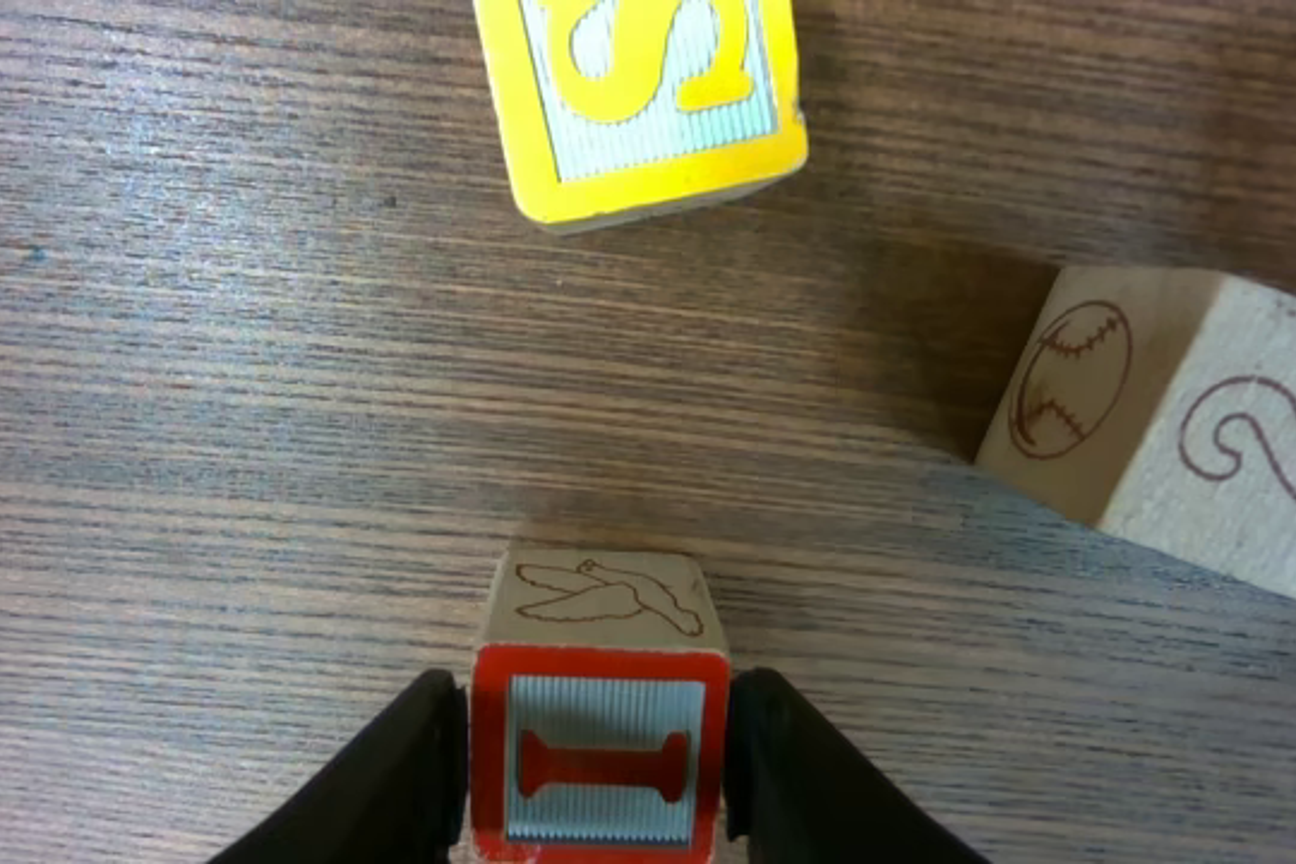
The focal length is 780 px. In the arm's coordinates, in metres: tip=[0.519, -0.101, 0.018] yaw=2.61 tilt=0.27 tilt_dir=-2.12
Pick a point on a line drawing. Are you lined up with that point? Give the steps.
Line drawing: at (601, 591)
Spot straight below the gripper: (599, 709)
Error right in the picture ≈ 0.000 m
Error up in the picture ≈ 0.010 m
Picture right, in the arm's axes = (cos(yaw), sin(yaw)) = (cos(2.61), sin(2.61)) = (-0.862, 0.507)
Picture up, in the arm's axes = (-sin(yaw), cos(yaw)) = (-0.507, -0.862)
Move = error right × picture right + error up × picture up = 0.000 × (-0.862, 0.507) + 0.010 × (-0.507, -0.862) = (-0.005, -0.009) m
New position = tip + move = (0.519, -0.101) + (-0.005, -0.009) = (0.514, -0.110) m
Length of the move = √((-0.005)² + (-0.009)²) = 0.010 m
Lined up (within 0.02 m)? 0.010 < 0.02, so yes
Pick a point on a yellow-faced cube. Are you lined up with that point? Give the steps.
Yellow-faced cube: at (644, 85)
Spot straight below the gripper: (599, 709)
Error right in the picture ≈ 0.004 m
Error up in the picture ≈ 0.071 m
Picture right, in the arm's axes = (cos(yaw), sin(yaw)) = (cos(2.61), sin(2.61)) = (-0.862, 0.507)
Picture up, in the arm's axes = (-sin(yaw), cos(yaw)) = (-0.507, -0.862)
Move = error right × picture right + error up × picture up = 0.004 × (-0.862, 0.507) + 0.071 × (-0.507, -0.862) = (-0.039, -0.059) m
New position = tip + move = (0.519, -0.101) + (-0.039, -0.059) = (0.480, -0.160) m
Length of the move = √((-0.039)² + (-0.059)²) = 0.071 m
Lined up (within 0.02 m)? 0.071 ≥ 0.02, so no
